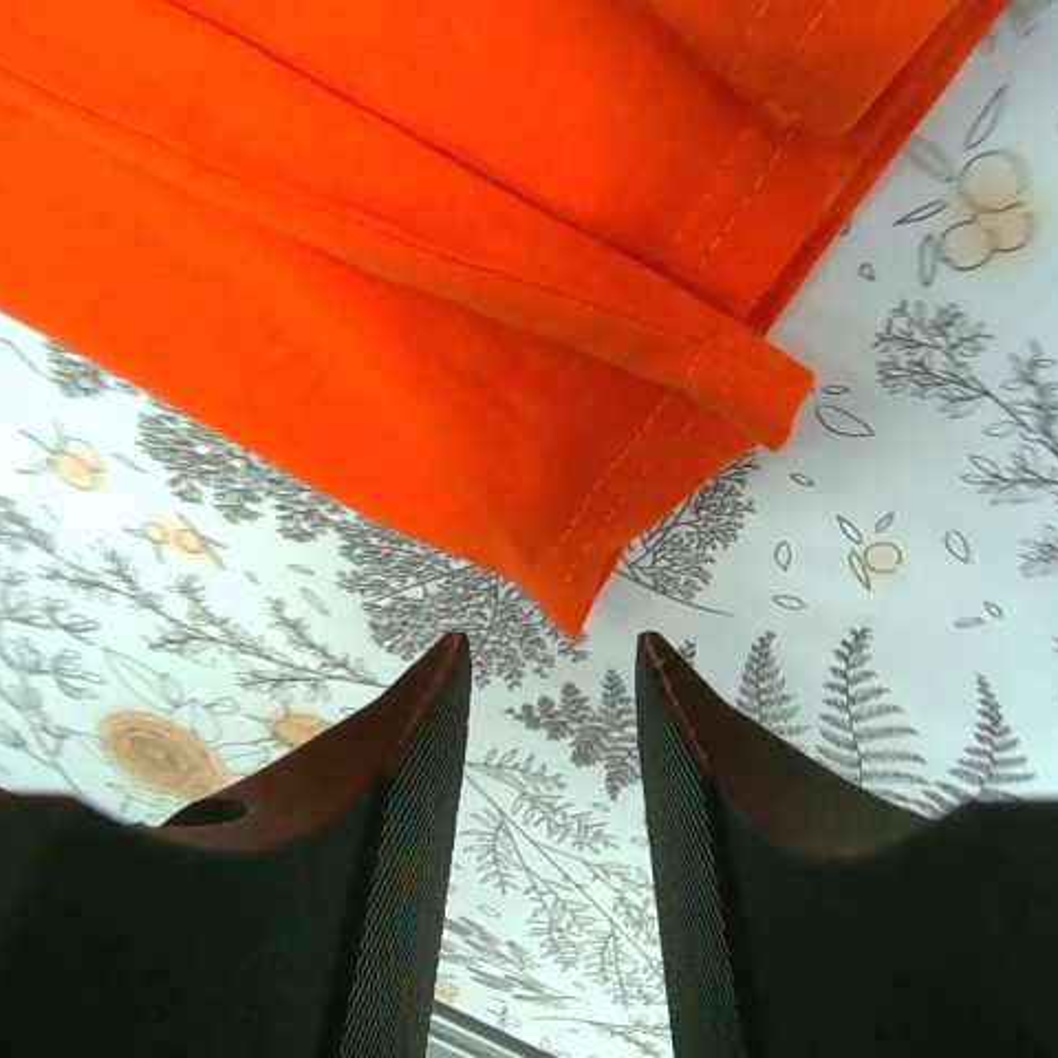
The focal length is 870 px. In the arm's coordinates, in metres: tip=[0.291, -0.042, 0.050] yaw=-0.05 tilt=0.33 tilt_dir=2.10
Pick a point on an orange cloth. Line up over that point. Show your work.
Orange cloth: pixel (461, 254)
Going straight down, the gripper lands at: (576, 561)
Error right in the picture ≈ -0.020 m
Error up in the picture ≈ 0.059 m
Picture right, in the arm's axes = (cos(yaw), sin(yaw)) = (cos(-0.05), sin(-0.05)) = (0.999, -0.050)
Picture up, in the arm's axes = (-sin(yaw), cos(yaw)) = (0.050, 0.999)
Move = error right × picture right + error up × picture up = -0.020 × (0.999, -0.050) + 0.059 × (0.050, 0.999) = (-0.017, 0.060) m
New position = tip + move = (0.291, -0.042) + (-0.017, 0.060) = (0.274, 0.018) m
Length of the move = √((-0.017)² + 0.060²) = 0.062 m
Lined up before the move (within 0.02 m)? 0.062 ≥ 0.02, so no
